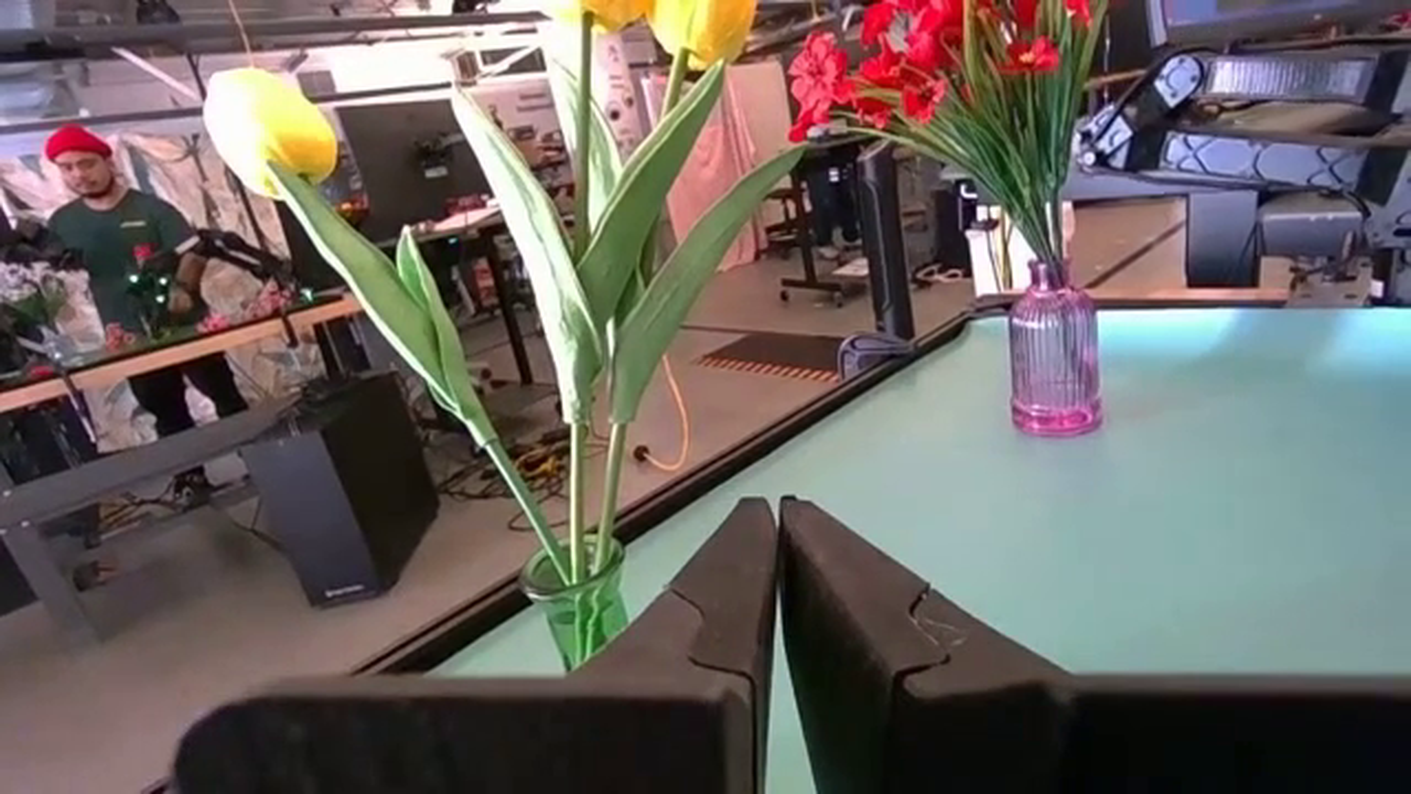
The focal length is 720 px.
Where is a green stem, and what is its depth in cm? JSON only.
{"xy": [620, 428], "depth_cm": 23.2}
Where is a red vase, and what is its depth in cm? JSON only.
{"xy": [1054, 384], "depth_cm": 52.2}
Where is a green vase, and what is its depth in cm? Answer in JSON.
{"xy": [585, 609], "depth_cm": 23.1}
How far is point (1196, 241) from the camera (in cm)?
90.4
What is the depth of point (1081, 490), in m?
0.45
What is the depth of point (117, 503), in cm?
252.4
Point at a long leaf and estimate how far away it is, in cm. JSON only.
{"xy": [673, 290], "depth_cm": 22.3}
